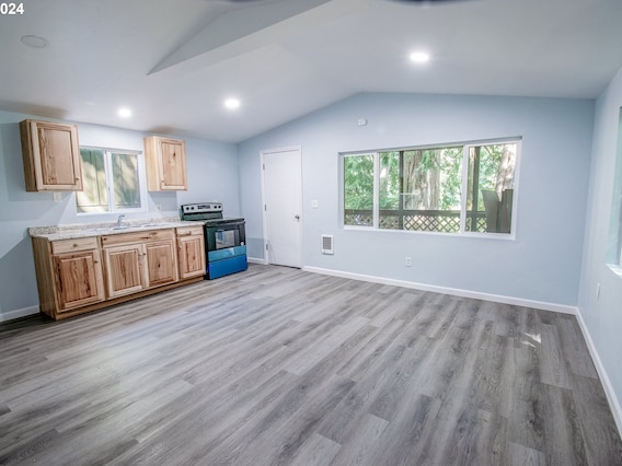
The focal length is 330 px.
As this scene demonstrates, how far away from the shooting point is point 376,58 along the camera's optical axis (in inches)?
119

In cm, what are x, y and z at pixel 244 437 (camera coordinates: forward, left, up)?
(184, 37, -115)

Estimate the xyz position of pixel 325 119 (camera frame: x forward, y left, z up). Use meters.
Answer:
(4.92, -0.23, 1.72)

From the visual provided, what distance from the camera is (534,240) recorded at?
3.49 metres

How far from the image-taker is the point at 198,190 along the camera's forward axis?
549cm

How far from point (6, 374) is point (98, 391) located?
0.87 metres

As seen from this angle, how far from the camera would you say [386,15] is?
7.16 feet

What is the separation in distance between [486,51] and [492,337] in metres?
2.39

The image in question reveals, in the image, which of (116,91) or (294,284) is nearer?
(116,91)

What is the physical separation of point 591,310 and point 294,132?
14.4ft

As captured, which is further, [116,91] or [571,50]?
[116,91]

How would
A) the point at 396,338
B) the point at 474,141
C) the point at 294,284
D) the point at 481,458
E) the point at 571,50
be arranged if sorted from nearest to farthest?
the point at 481,458 → the point at 571,50 → the point at 396,338 → the point at 474,141 → the point at 294,284

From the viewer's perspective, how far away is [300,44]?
2.98 m

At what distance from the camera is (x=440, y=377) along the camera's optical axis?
2.32 meters

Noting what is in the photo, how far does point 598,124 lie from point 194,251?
497 centimetres

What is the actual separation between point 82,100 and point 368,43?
2.98 metres

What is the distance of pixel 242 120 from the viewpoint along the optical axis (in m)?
4.93

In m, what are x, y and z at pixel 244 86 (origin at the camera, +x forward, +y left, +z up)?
(3.82, 0.76, 1.70)

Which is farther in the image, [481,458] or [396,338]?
[396,338]

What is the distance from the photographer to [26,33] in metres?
2.40

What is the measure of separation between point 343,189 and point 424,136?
143 cm

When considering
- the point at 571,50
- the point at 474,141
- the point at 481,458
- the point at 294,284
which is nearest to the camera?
the point at 481,458

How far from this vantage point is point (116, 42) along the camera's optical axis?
2.58m
